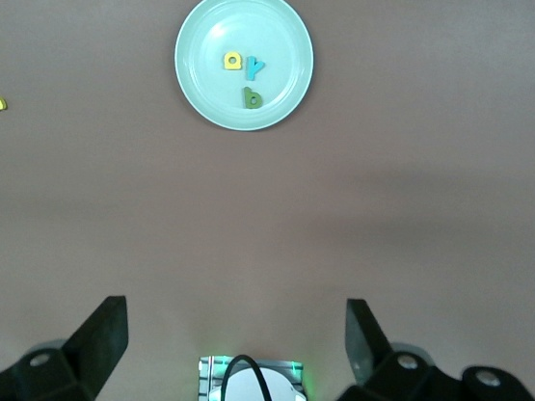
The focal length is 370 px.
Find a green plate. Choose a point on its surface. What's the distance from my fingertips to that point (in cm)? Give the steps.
Where the fingertips would meet: pixel (240, 307), depth ≈ 16.4 cm
Green plate: pixel (246, 22), depth ≈ 53.8 cm
Forward = object depth - fingertip depth = 53.8 - 16.4 = 37.4 cm
Right of the fingertips ≈ -1.6 cm
Down from the fingertips ≈ -27.5 cm
Total distance = √(forward² + right² + down²) = √(37.4² + (-1.6)² + (-27.5)²) = 46.4 cm
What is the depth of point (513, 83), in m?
0.570
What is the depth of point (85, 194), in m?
0.616
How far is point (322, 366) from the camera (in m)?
0.709
